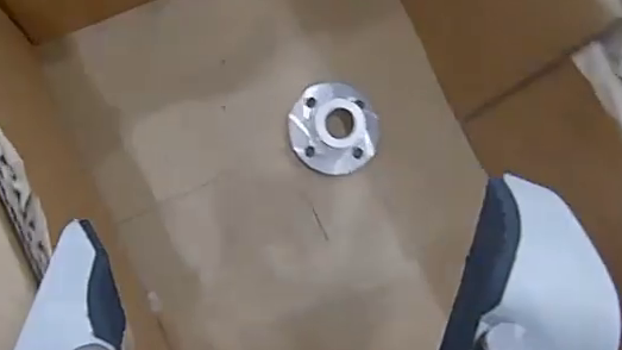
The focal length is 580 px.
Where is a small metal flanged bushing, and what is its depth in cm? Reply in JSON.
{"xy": [334, 124], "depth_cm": 35.2}
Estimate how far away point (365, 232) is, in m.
0.347
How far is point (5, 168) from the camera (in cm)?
18.4
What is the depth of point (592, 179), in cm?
27.4
